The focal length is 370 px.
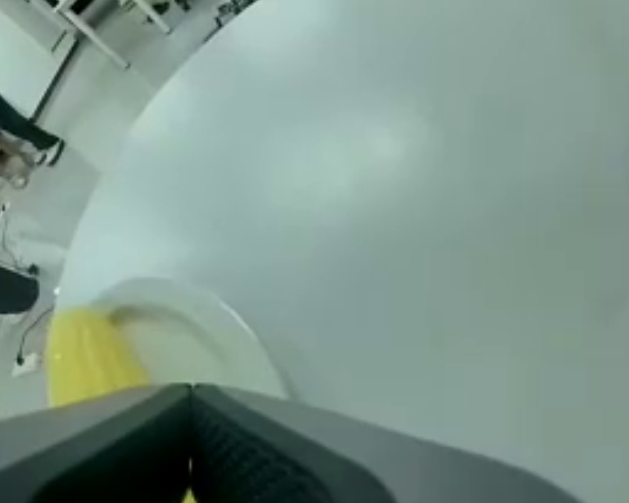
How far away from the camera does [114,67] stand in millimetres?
2538

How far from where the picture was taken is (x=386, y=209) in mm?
174

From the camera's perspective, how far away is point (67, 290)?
25.2 centimetres

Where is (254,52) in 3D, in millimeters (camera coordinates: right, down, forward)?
(-42, -161, 274)

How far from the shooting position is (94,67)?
2898mm

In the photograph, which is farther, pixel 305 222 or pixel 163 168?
pixel 163 168

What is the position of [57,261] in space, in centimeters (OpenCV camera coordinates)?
(-125.2, 7.9, 154.2)

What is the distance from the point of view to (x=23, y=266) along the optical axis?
171.5 cm

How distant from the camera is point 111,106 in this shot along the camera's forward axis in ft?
7.00

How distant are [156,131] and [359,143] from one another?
0.20m

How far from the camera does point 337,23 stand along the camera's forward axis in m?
0.24

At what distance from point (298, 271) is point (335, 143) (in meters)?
0.07

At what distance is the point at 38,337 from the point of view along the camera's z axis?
1307 millimetres

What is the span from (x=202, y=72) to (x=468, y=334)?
28.9 cm

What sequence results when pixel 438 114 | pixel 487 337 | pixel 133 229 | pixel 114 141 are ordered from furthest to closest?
pixel 114 141, pixel 133 229, pixel 438 114, pixel 487 337

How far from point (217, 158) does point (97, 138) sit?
228.4 cm

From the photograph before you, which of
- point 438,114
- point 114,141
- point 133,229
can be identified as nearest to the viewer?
point 438,114

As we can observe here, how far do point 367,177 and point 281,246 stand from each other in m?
0.06

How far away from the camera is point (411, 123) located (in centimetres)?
18.6

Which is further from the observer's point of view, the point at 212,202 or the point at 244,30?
the point at 244,30

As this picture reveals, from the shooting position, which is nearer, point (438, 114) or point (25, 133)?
point (438, 114)

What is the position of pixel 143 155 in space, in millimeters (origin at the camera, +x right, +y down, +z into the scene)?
(-142, -81, 283)

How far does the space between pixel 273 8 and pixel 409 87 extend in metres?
0.18
